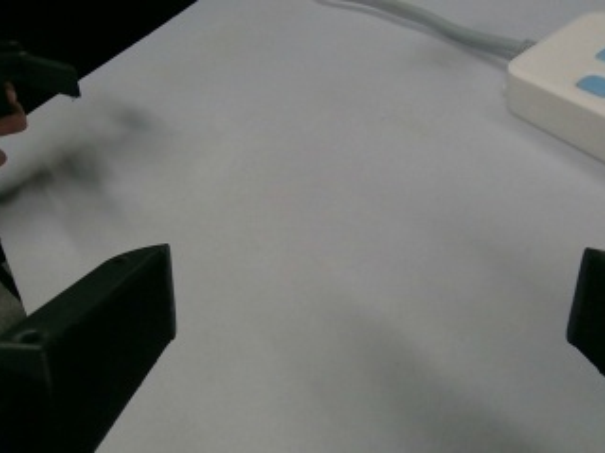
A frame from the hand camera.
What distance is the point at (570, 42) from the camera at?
21.6 cm

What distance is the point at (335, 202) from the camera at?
24.8 cm

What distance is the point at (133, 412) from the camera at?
21.4 cm

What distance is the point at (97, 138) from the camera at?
41.5 cm

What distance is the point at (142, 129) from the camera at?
39.3 cm

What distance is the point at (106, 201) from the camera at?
34.2 cm

